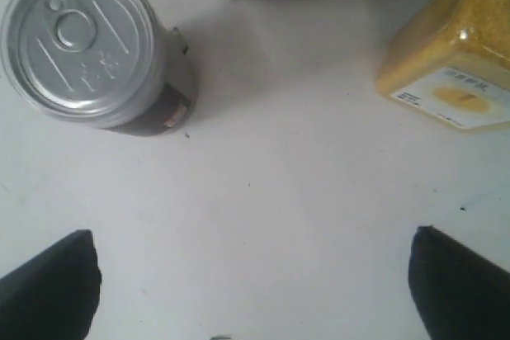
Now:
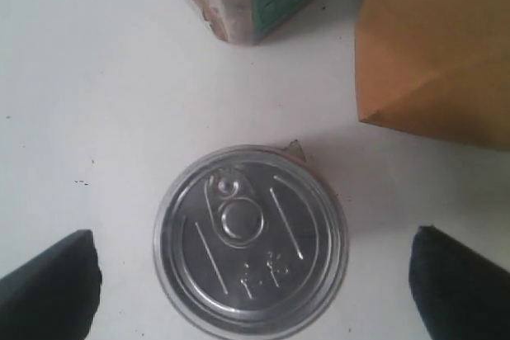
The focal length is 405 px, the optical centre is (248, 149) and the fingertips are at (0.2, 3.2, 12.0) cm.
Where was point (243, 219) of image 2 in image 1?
[74, 29]
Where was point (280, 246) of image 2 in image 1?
[109, 47]
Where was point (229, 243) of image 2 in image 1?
[66, 50]
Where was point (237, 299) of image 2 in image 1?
[81, 93]
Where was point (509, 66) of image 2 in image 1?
out of view
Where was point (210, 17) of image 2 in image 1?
out of view
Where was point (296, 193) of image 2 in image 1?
[114, 0]
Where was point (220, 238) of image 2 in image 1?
[59, 48]
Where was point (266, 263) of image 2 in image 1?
[100, 61]
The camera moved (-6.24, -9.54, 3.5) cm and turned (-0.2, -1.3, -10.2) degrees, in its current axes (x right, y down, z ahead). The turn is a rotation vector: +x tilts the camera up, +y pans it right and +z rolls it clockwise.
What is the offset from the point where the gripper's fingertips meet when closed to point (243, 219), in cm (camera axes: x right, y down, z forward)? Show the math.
Same point in image 1: (74, 29)
Lens distortion: small
Corrected for the turn = (74, 29) rotated by (0.2, 1.3, 10.2) degrees = (108, 1)
Disparity in y = 1 − 219 = -218 px
Pixels from centre = 1 − 149 = -148 px
Depth = (focal length × move down − pixels from centre × move ahead) / disparity = (405 × (-9.54) − (-148) × 3.5) / (-218) = (-3863.7 − (-518)) / (-218) = -3345.7 / (-218) = 15.3 cm
Right of the camera = (x − centre x) × depth / focal length = (243 − 248) × 15.3 / 405 = -0.2 cm
Down from the camera = (y − centre y) × depth / focal length = (219 − 149) × 15.3 / 405 = 2.6 cm
Offset = (right, down, depth) − fingertips = (-0.2, 2.6, 15.3) − (0.2, 3.2, 12.0) = (-0.4, -0.6, 3.3) cm
Would closing now pinch that exact spot? no
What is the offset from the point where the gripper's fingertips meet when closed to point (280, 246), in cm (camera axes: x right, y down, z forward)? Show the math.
Same point in image 1: (109, 47)
Lens distortion: small
Corrected for the turn = (109, 47) rotated by (0.2, 1.3, 10.2) degrees = (139, 24)
Disparity in y = 24 − 246 = -222 px
Pixels from centre = 24 − 149 = -125 px
Depth = (focal length × move down − pixels from centre × move ahead) / disparity = (405 × (-9.54) − (-125) × 3.5) / (-222) = (-3863.7 − (-437.5)) / (-222) = -3426.2 / (-222) = 15.4 cm
Right of the camera = (x − centre x) × depth / focal length = (280 − 248) × 15.4 / 405 = 1.2 cm
Down from the camera = (y − centre y) × depth / focal length = (246 − 149) × 15.4 / 405 = 3.7 cm
Offset = (right, down, depth) − fingertips = (1.2, 3.7, 15.4) − (0.2, 3.2, 12.0) = (1.0, 0.5, 3.4) cm
Would closing now pinch that exact spot? no
